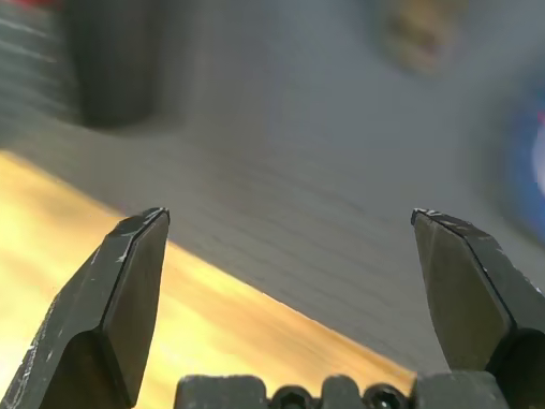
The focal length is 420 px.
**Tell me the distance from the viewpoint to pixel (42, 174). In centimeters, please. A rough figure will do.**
52cm.

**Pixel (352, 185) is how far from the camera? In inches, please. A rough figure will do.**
11in.

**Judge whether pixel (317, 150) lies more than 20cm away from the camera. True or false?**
True.

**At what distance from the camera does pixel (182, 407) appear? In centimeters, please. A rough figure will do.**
6cm.

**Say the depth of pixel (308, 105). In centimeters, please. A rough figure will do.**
27cm.

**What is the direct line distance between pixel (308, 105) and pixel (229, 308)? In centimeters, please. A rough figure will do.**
20cm.

